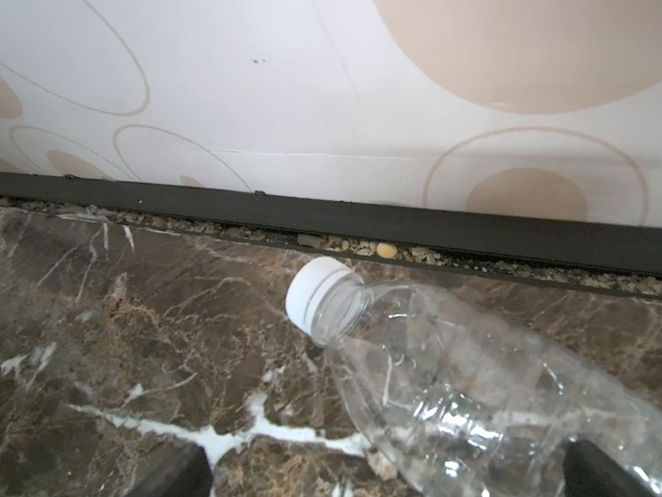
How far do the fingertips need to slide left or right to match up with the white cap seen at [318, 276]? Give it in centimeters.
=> Estimate: 2.6 centimeters left.
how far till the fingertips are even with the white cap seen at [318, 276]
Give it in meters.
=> Roughly 0.072 meters ahead of the tips.
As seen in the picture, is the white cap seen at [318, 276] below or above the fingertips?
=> In the picture, the white cap seen at [318, 276] is above the fingertips.
